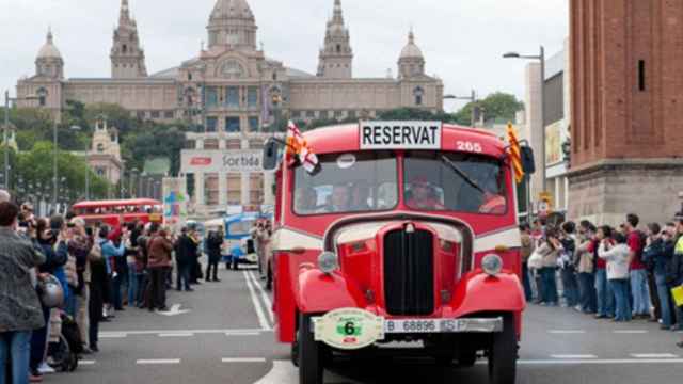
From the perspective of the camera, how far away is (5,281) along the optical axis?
13.9 metres

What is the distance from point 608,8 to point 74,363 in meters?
29.6

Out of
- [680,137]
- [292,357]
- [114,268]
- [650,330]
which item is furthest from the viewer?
[680,137]

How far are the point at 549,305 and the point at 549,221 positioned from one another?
9.94 metres

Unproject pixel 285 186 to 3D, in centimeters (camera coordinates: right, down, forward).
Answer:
(-55, -6, 1644)

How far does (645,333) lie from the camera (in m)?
24.0

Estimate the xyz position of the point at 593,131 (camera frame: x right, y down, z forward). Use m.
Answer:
(7.12, -1.70, 47.34)

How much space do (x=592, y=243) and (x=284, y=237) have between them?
552 inches

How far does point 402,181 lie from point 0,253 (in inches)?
155

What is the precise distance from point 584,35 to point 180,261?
580 inches

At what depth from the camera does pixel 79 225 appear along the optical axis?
820 inches

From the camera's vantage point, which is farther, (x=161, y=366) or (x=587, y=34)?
(x=587, y=34)

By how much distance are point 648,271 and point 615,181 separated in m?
18.3

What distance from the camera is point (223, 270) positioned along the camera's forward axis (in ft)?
217

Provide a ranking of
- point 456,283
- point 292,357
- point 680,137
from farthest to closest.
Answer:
1. point 680,137
2. point 292,357
3. point 456,283

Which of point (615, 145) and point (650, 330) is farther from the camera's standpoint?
point (615, 145)

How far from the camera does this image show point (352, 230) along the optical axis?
610 inches

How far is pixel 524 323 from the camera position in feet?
86.3

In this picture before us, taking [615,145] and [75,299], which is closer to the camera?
[75,299]

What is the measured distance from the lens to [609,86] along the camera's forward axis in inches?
1785

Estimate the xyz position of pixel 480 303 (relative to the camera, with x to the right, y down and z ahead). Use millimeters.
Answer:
(1228, 984, 14797)

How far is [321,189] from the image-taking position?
1616 cm

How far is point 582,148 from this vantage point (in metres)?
49.3
